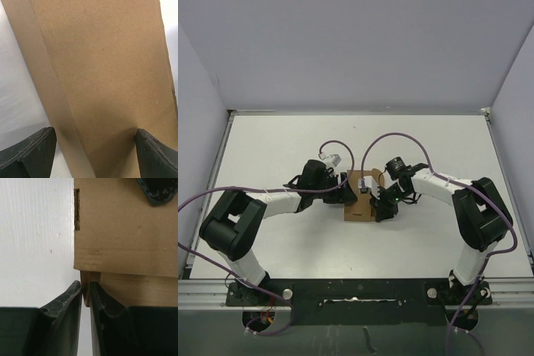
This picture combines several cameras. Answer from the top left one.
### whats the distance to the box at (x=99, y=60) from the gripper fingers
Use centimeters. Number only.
5.0

